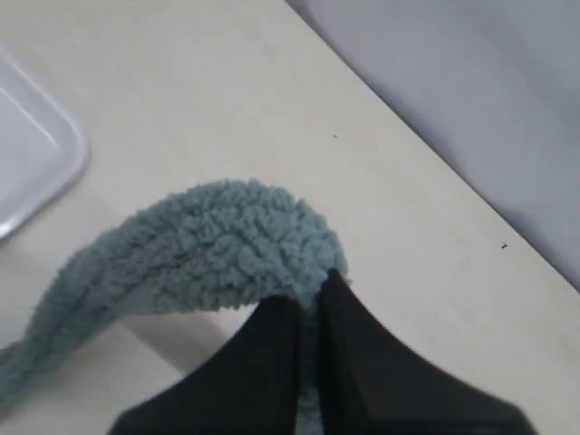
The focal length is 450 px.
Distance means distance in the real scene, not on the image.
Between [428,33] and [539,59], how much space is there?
0.079 m

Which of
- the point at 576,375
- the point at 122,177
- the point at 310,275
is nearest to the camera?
the point at 310,275

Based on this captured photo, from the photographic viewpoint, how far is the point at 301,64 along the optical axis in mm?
385

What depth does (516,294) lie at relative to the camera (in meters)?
0.410

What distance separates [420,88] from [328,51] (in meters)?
0.087

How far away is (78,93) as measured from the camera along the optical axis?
0.309 m

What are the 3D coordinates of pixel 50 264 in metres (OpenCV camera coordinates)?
(-0.149, 0.040, 0.280)

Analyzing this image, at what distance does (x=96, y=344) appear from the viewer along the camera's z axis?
279mm

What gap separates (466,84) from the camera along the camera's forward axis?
0.355 meters

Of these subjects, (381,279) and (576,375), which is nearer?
(381,279)

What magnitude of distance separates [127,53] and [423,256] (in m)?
0.286

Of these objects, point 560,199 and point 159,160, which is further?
point 560,199

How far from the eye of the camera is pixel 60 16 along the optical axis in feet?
1.034

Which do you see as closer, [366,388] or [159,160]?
[366,388]

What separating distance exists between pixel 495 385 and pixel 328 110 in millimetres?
270

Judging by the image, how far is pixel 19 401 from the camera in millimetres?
258

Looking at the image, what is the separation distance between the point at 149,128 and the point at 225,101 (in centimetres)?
6.2

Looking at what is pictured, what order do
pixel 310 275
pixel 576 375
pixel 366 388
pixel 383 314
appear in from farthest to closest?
1. pixel 576 375
2. pixel 383 314
3. pixel 310 275
4. pixel 366 388

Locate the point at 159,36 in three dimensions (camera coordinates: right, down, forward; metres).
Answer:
(-0.098, -0.123, 0.340)

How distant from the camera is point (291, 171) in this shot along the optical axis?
0.357 m

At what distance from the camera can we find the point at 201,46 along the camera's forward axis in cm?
35.2

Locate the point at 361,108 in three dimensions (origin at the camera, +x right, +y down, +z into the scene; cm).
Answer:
(6.4, -8.1, 39.8)

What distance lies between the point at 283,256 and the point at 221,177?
229mm
